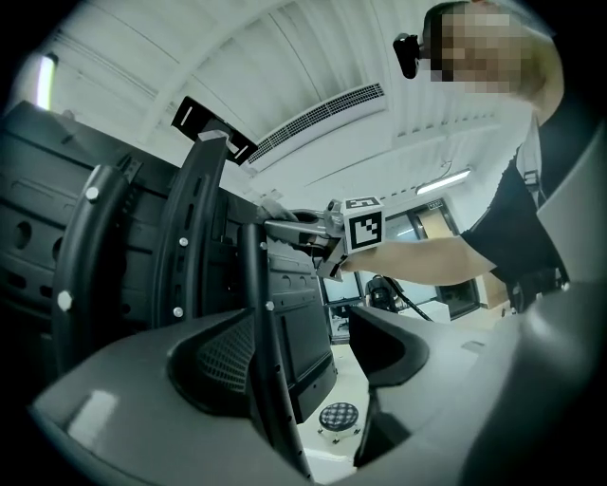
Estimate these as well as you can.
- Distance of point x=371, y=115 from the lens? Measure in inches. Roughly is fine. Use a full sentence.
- The camera sees point x=371, y=115 at a depth of 38 in.
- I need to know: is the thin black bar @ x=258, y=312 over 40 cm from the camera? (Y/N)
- N.
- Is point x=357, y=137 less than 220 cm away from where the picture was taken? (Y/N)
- Y.
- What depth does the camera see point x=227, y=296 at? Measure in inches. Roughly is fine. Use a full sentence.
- Along the camera's viewing axis, point x=227, y=296 is 8 in out.
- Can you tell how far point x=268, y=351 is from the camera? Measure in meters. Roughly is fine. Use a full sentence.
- Point x=268, y=351 sits 0.16 m from the camera.
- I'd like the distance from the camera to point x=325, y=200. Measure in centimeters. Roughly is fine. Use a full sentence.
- From where the picture was taken, point x=325, y=200 is about 274 cm away.
